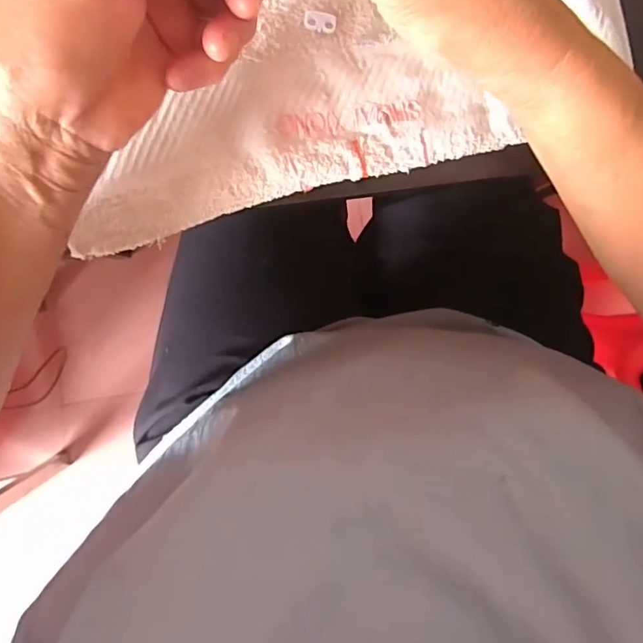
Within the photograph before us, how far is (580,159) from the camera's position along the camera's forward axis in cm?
21.1

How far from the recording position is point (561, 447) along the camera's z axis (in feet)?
0.801

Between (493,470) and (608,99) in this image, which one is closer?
(608,99)

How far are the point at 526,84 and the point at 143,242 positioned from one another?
214mm

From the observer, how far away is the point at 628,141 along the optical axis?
19.5 cm

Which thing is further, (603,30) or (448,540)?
(603,30)

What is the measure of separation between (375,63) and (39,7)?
0.172 m

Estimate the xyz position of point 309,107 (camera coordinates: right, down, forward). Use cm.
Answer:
(-0.6, -12.3, 27.8)

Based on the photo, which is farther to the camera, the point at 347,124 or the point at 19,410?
the point at 19,410

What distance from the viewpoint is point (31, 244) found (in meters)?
0.225

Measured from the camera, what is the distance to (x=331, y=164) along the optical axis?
27.3cm

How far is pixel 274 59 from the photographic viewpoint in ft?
0.902

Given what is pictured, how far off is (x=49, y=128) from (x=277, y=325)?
31.5 cm

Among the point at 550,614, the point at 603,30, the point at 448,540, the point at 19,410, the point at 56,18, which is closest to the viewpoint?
the point at 56,18

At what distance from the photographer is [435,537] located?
22.4 centimetres

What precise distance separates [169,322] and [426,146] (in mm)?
315

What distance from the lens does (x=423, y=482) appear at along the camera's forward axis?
0.241 metres

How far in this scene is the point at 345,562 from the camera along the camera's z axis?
0.730 ft

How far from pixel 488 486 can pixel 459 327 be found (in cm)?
18.8

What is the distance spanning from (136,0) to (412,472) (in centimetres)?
22.3

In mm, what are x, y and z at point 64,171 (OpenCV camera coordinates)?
(-101, -63, 209)

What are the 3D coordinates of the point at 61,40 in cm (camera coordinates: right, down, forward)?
(-8.8, -9.7, 17.0)

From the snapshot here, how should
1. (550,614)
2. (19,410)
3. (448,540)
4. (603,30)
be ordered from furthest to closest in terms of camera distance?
(19,410) > (603,30) > (448,540) > (550,614)
